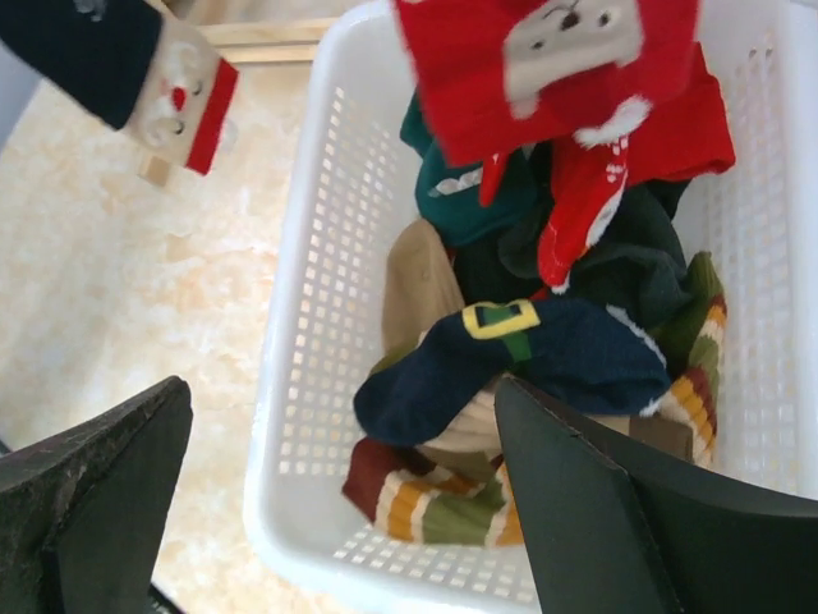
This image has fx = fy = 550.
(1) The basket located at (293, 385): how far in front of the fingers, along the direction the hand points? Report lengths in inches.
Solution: I'd say 3.7 in.
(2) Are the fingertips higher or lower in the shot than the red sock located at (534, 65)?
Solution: The fingertips are lower in the shot.
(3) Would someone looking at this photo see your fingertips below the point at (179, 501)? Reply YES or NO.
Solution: NO.
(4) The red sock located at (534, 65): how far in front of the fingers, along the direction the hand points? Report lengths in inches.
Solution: I'd say 2.6 in.
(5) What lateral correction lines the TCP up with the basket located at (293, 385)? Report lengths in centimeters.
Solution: Around 3.5 cm to the left.
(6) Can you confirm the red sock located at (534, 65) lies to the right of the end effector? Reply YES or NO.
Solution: YES
